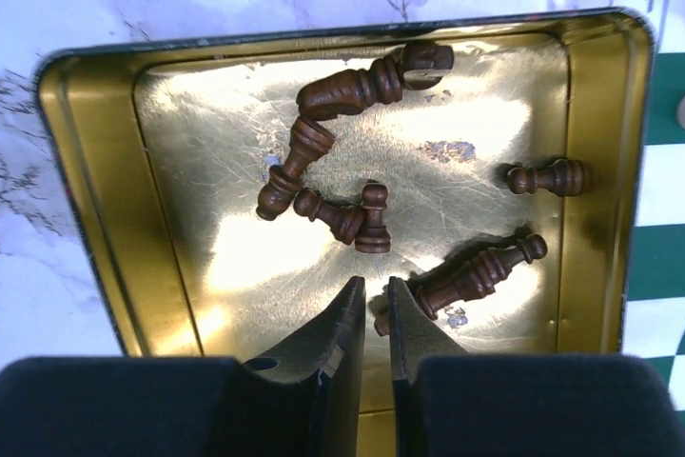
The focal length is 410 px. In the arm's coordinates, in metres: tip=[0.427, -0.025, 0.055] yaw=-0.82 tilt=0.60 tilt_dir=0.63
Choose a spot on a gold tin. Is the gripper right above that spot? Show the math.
Gold tin: at (169, 113)
Going straight down, the gripper lands at: (373, 254)
Offset right in the picture ≈ -0.078 m
Offset up in the picture ≈ 0.060 m
Picture right, in the arm's axes = (cos(yaw), sin(yaw)) = (cos(-0.82), sin(-0.82)) = (0.682, -0.731)
Picture up, in the arm's axes = (-sin(yaw), cos(yaw)) = (0.731, 0.682)
Move = offset right * picture right + offset up * picture up = -0.078 * (0.682, -0.731) + 0.060 * (0.731, 0.682) = (-0.009, 0.098) m
Goal = tip + move = (0.427, -0.025) + (-0.009, 0.098) = (0.418, 0.073) m
Length of the move = sqrt((-0.009)^2 + 0.098^2) = 0.098 m
Lined up (within 0.02 m)? 0.098 >= 0.02, so no
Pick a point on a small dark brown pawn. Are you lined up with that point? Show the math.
Small dark brown pawn: at (371, 243)
Going straight down, the gripper lands at: (373, 254)
Offset right in the picture ≈ -0.001 m
Offset up in the picture ≈ 0.009 m
Picture right, in the arm's axes = (cos(yaw), sin(yaw)) = (cos(-0.82), sin(-0.82)) = (0.682, -0.731)
Picture up, in the arm's axes = (-sin(yaw), cos(yaw)) = (0.731, 0.682)
Move = offset right * picture right + offset up * picture up = -0.001 * (0.682, -0.731) + 0.009 * (0.731, 0.682) = (0.006, 0.007) m
Goal = tip + move = (0.427, -0.025) + (0.006, 0.007) = (0.433, -0.018) m
Length of the move = sqrt(0.006^2 + 0.007^2) = 0.009 m
Lined up (within 0.02 m)? 0.009 < 0.02, so yes
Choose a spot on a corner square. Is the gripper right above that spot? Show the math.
Corner square: at (666, 243)
Going straight down, the gripper lands at: (373, 254)
Offset right in the picture ≈ 0.138 m
Offset up in the picture ≈ 0.001 m
Picture right, in the arm's axes = (cos(yaw), sin(yaw)) = (cos(-0.82), sin(-0.82)) = (0.682, -0.731)
Picture up, in the arm's axes = (-sin(yaw), cos(yaw)) = (0.731, 0.682)
Move = offset right * picture right + offset up * picture up = 0.138 * (0.682, -0.731) + 0.001 * (0.731, 0.682) = (0.095, -0.100) m
Goal = tip + move = (0.427, -0.025) + (0.095, -0.100) = (0.522, -0.125) m
Length of the move = sqrt(0.095^2 + (-0.100)^2) = 0.138 m
Lined up (within 0.02 m)? 0.138 >= 0.02, so no
